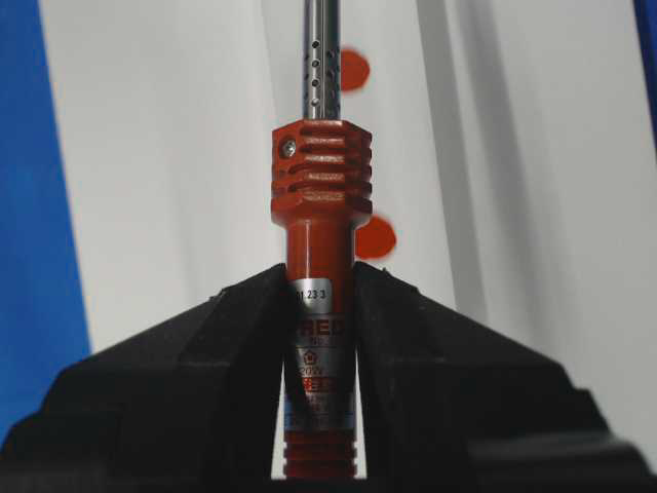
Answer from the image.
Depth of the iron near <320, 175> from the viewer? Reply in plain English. Along the camera's viewing axis, the iron near <320, 175> is 5.9 inches out.
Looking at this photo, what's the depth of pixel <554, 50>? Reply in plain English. The scene depth at pixel <554, 50> is 10.1 inches.
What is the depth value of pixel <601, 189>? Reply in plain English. From the viewpoint of this photo, pixel <601, 189> is 10.0 inches away.
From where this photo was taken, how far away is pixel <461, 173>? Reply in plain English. From where the picture was taken, pixel <461, 173> is about 10.1 inches away.
